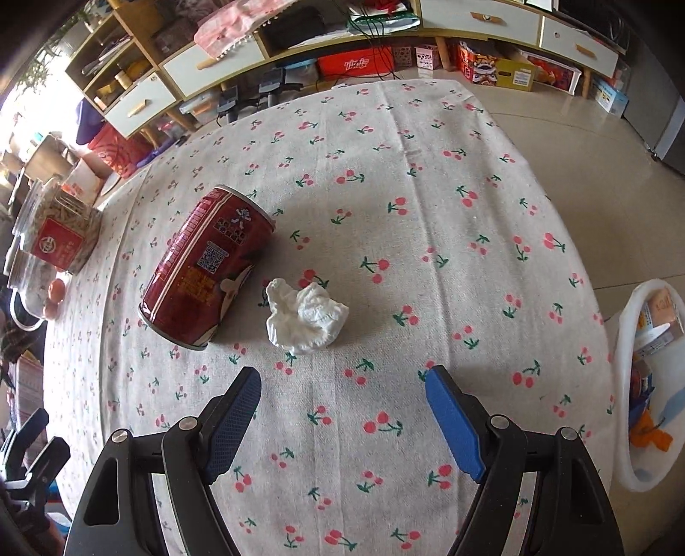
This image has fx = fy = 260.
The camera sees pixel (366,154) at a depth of 0.166 m.
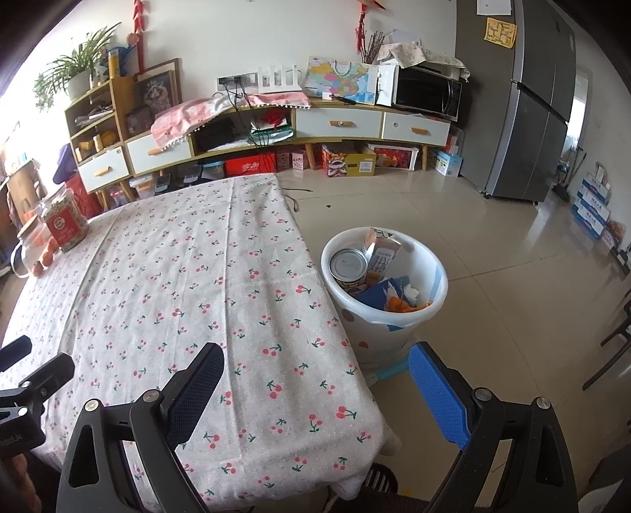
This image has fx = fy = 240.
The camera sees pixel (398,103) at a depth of 1.001 m.
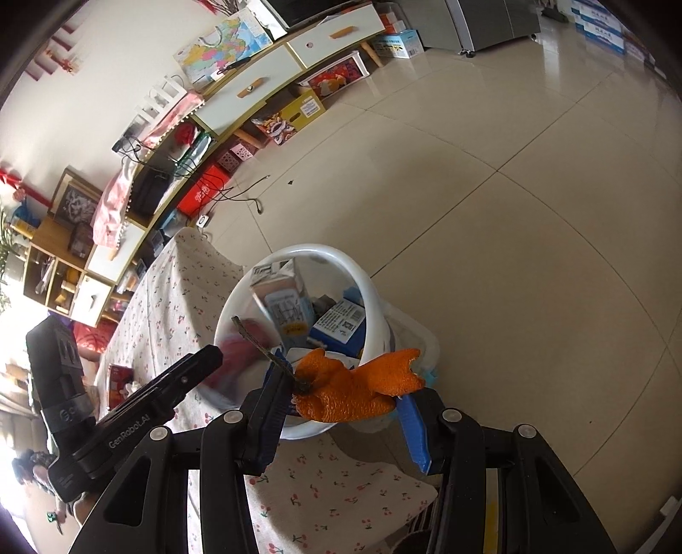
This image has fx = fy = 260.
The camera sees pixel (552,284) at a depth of 0.389 m.
